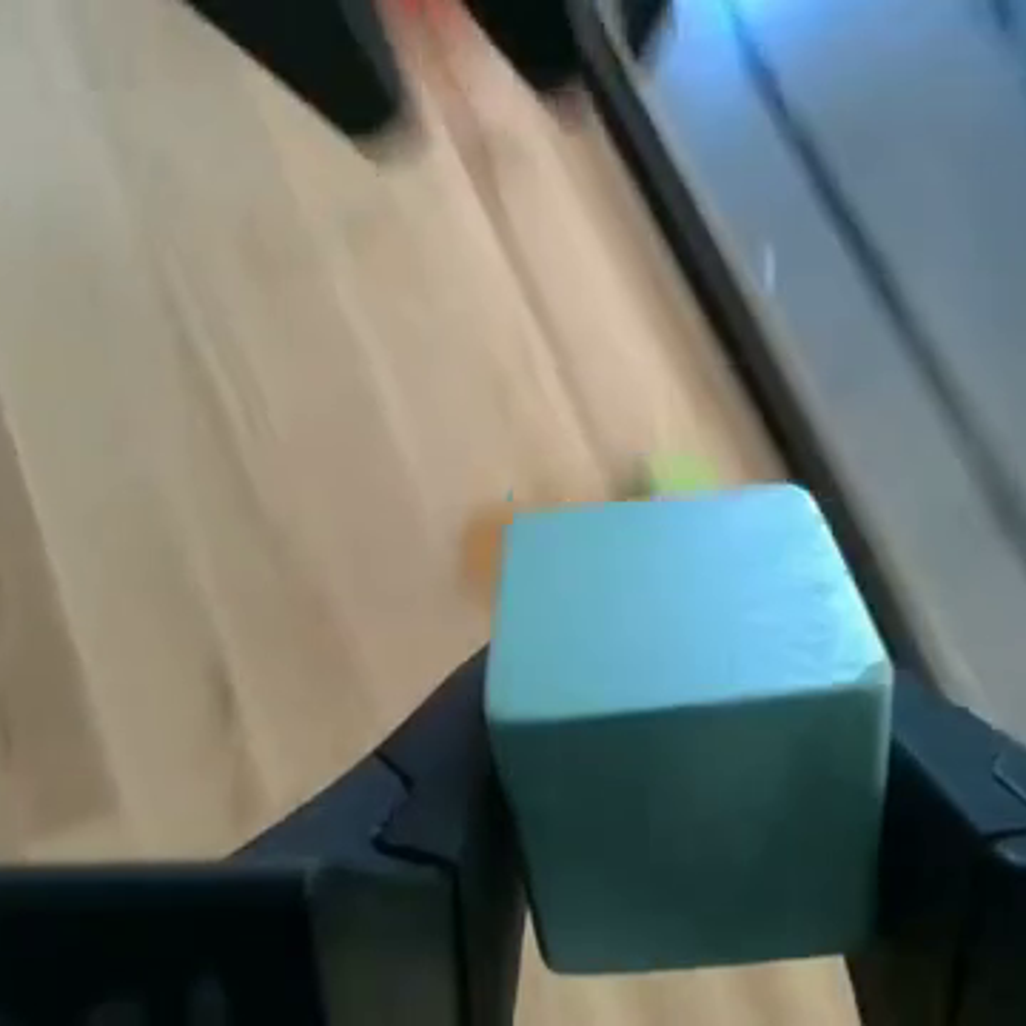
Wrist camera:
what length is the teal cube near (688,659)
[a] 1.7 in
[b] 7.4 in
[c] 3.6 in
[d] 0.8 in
[a]
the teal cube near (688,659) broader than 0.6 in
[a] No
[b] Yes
[b]
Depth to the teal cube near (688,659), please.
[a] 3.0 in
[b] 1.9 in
[a]
